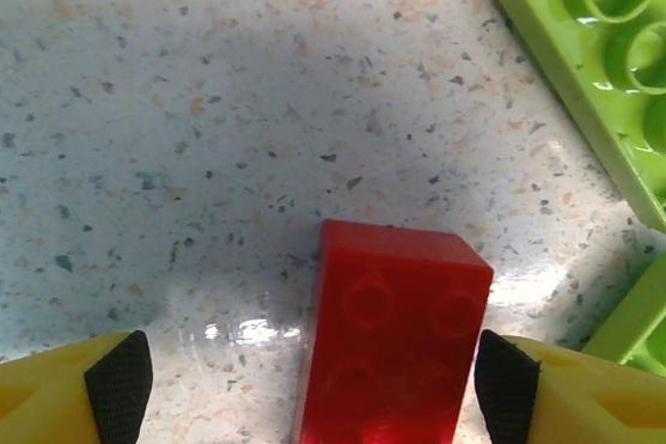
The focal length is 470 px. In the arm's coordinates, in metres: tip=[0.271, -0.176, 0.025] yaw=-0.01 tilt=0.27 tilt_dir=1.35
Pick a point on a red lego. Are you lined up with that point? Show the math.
Red lego: pixel (397, 344)
Going straight down, the gripper lands at: (313, 358)
Offset right in the picture ≈ 0.016 m
Offset up in the picture ≈ 0.004 m
Picture right, in the arm's axes = (cos(yaw), sin(yaw)) = (cos(-0.01), sin(-0.01)) = (1.000, -0.010)
Picture up, in the arm's axes = (-sin(yaw), cos(yaw)) = (0.010, 1.000)
Move = offset right × picture right + offset up × picture up = 0.016 × (1.000, -0.010) + 0.004 × (0.010, 1.000) = (0.016, 0.004) m
New position = tip + move = (0.271, -0.176) + (0.016, 0.004) = (0.287, -0.172) m
Length of the move = √(0.016² + 0.004²) = 0.016 m
Lined up (within 0.02 m)? 0.016 < 0.02, so yes
